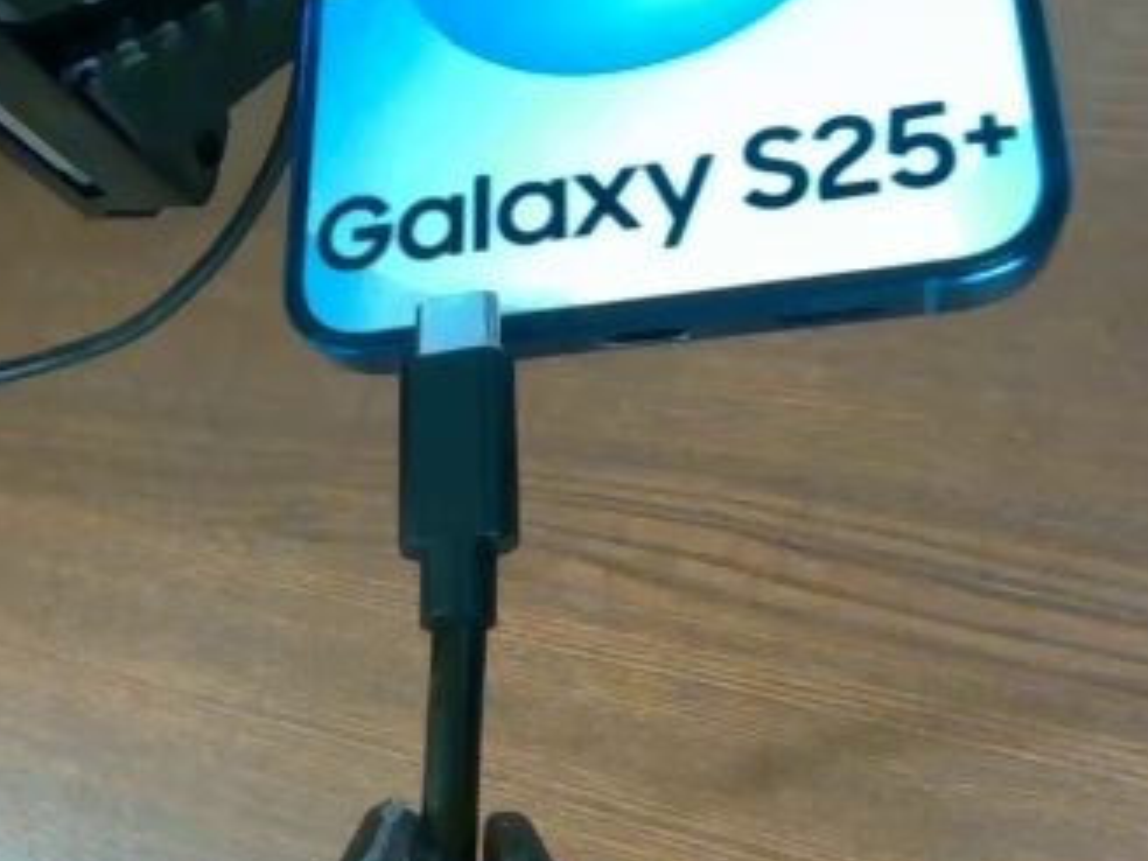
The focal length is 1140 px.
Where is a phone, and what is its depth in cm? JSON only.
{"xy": [680, 89], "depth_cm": 11.4}
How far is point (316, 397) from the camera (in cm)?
42.7
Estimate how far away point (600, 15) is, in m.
0.119
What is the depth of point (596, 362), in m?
0.399
